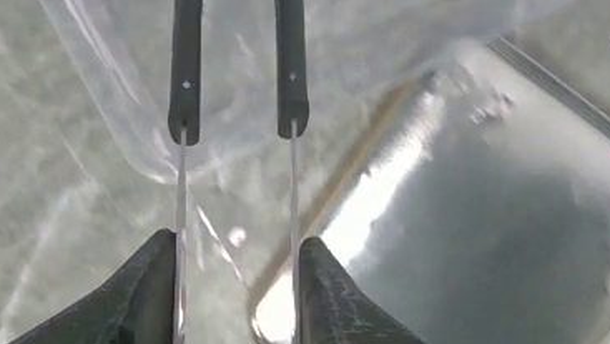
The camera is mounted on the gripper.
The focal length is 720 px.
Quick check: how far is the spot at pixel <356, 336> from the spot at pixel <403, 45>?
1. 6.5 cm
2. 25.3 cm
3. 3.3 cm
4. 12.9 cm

2.

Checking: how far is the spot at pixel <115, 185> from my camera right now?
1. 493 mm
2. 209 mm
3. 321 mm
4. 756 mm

3.

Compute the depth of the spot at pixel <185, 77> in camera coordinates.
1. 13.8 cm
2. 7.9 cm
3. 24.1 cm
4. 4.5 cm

1.

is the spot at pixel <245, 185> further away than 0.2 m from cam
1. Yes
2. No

1.

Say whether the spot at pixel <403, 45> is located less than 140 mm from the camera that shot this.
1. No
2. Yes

1.

